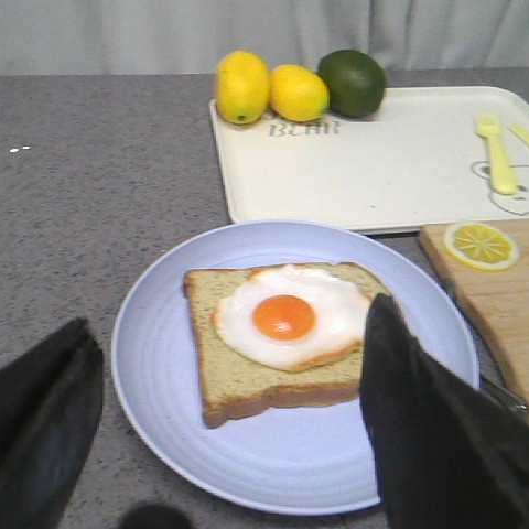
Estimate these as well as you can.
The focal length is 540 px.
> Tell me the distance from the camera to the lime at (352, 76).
58.9 cm.
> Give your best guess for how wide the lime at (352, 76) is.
6.2 cm.
